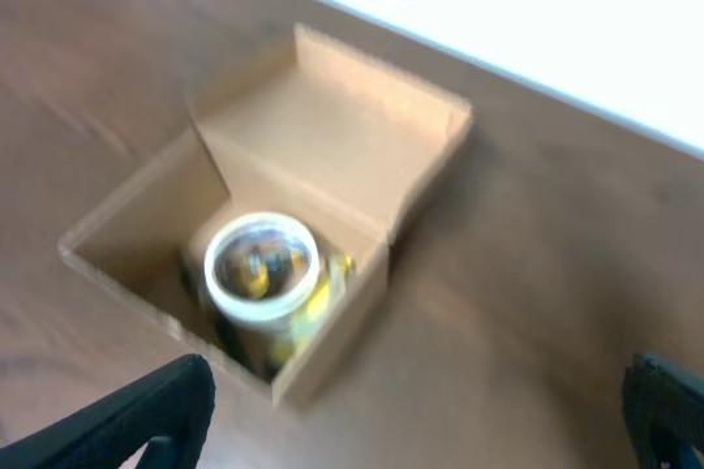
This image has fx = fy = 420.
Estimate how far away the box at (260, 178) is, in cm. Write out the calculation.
Actual size ≈ 19.8 cm
Edge pixels: (187, 130), (387, 262)
Size in the image = √((387 - 187)² + (262 - 130)²) = 240 px
Distance = focal length × actual size / size in the image = 420 × 19.8 / 240 = 34.6 cm
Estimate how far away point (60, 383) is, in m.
0.342
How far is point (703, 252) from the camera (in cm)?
44.8
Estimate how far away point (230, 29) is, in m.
0.562
